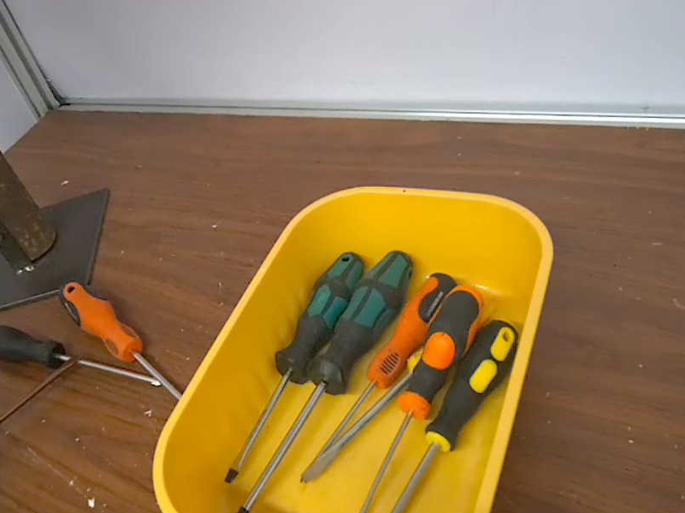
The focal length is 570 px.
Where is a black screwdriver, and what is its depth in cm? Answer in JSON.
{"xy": [330, 293], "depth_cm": 38.9}
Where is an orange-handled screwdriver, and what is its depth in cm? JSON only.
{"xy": [91, 311], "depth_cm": 46.8}
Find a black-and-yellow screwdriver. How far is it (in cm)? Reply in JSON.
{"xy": [490, 357], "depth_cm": 33.3}
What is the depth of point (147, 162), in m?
0.671
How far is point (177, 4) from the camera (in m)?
0.627
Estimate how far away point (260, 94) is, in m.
0.655
